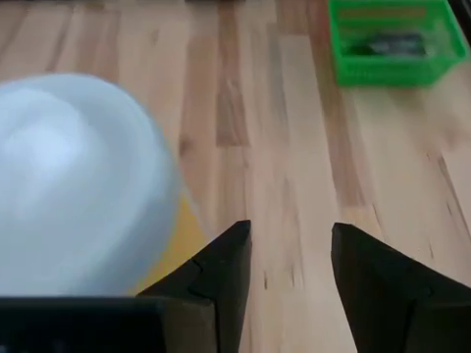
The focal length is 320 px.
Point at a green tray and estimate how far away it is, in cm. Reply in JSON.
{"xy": [364, 19], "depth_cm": 43.6}
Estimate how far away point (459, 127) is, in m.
0.386
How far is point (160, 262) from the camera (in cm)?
13.7
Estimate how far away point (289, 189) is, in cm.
35.0
